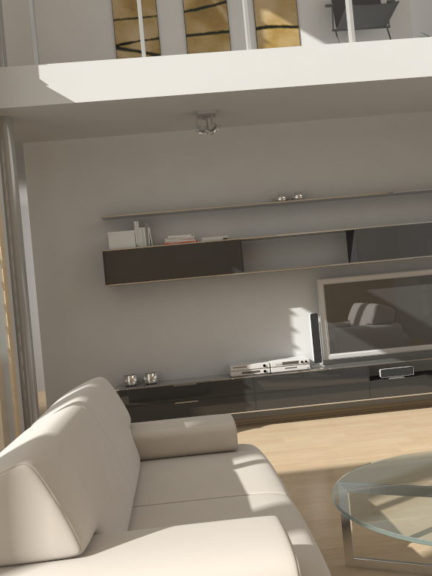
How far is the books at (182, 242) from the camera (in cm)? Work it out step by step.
Edges: (163, 243), (196, 241)
True size ≈ 28.5 cm
Size in pixels = √((196 − 163)² + (243 − 241)²) = 33 px
Focal length ≈ 670 px
Depth = focal length × true size ÷ size in pixels = 670 × 28.5 ÷ 33 = 578.6 cm
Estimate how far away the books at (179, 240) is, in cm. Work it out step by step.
Edges: (164, 241), (194, 239)
True size ≈ 26.8 cm
Size in pixels = √((194 − 164)² + (241 − 239)²) = 30 px
Depth = focal length × true size ÷ size in pixels = 670 × 26.8 ÷ 30 = 598.5 cm
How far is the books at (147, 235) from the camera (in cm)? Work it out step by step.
Edges: (147, 223), (148, 246)
True size ≈ 20.2 cm
Size in pixels = √((148 − 147)² + (246 − 223)²) = 23 px
Depth = focal length × true size ÷ size in pixels = 670 × 20.2 ÷ 23 = 588.4 cm
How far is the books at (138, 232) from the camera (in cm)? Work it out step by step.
Edges: (137, 221), (138, 246)
True size ≈ 22.6 cm
Size in pixels = √((138 − 137)² + (246 − 221)²) = 25 px
Depth = focal length × true size ÷ size in pixels = 670 × 22.6 ÷ 25 = 605.7 cm
